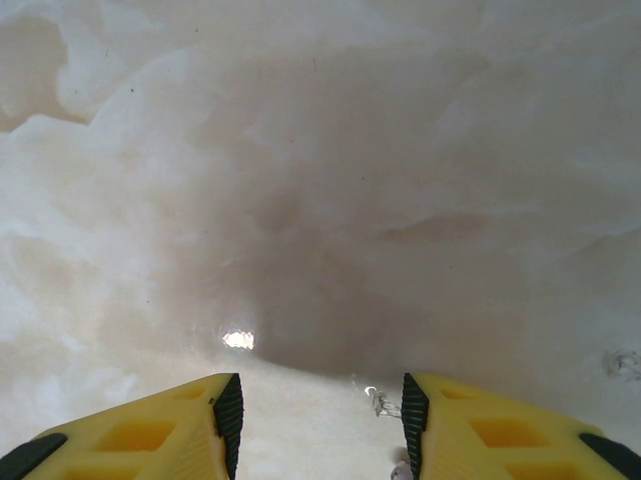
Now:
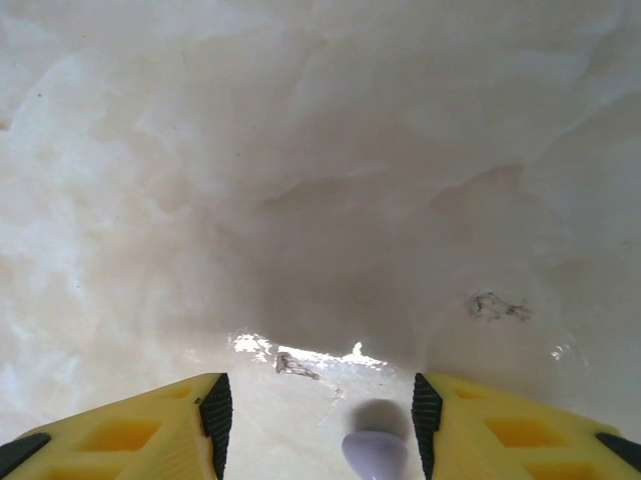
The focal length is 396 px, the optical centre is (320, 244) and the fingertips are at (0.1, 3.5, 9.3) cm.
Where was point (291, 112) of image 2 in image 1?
[435, 138]
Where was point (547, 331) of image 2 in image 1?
out of view
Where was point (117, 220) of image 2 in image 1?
[205, 234]
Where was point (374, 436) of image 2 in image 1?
out of view
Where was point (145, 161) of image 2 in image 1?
[250, 174]
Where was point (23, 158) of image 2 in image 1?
[101, 157]
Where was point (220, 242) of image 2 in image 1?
[326, 269]
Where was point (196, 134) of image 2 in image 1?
[317, 151]
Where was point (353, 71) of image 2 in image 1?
[515, 100]
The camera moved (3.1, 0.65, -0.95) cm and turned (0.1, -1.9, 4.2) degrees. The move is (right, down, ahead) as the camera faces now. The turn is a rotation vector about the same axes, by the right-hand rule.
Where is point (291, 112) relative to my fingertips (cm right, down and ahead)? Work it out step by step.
Same point in image 1: (435, 138)
Lens distortion: small
With the camera's turn undone = (435, 138) rotated by (-0.1, 1.9, -4.2) degrees = (441, 129)
Shift in x = 441 − 291 = 150 px
Pixels from centre = 441 − 320 = 121 px
Depth = (focal length × move right − pixels from centre × move ahead) / shift = (396 × 3.1 − 121 × (-0.95)) / 150 = (1227.6 − (-114.95)) / 150 = 1342.55 / 150 = 9.0 cm
Right of the camera = (x − centre x) × depth / focal length = (291 − 320) × 9.0 / 396 = -0.7 cm
Down from the camera = (y − centre y) × depth / focal length = (112 − 244) × 9.0 / 396 = -3.0 cm
Offset = (right, down, depth) − fingertips = (-0.7, -3.0, 9.0) − (0.1, 3.5, 9.3) = (-0.8, -6.5, -0.3) cm
Between the fingers? no
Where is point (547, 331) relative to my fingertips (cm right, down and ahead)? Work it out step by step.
Same point in image 1: out of view, so can't triangulate
Depth by eye ≈ 8.7 cm
Right of the camera = (x − centre x) × depth / focal length = (547 − 320) × 8.7 / 396 = 5.0 cm
Down from the camera = (y − centre y) × depth / focal length = (331 − 244) × 8.7 / 396 = 1.9 cm
Offset = (right, down, depth) − fingertips = (5.0, 1.9, 8.7) − (0.1, 3.5, 9.3) = (4.9, -1.6, -0.6) cm
Between the fingers? maybe
